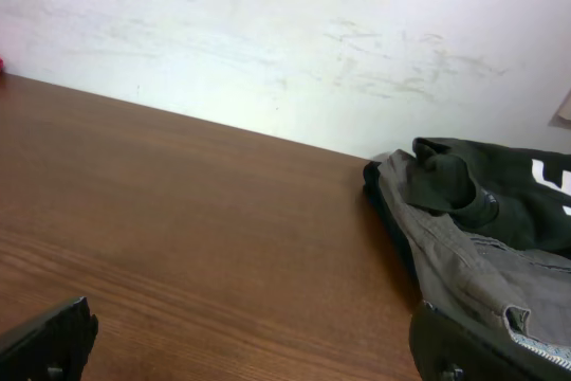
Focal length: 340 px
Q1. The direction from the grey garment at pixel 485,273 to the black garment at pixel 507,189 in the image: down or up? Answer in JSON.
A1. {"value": "up"}

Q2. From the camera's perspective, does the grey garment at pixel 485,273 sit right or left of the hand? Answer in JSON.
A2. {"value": "right"}

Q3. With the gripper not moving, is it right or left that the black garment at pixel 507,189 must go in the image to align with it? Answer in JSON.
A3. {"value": "left"}

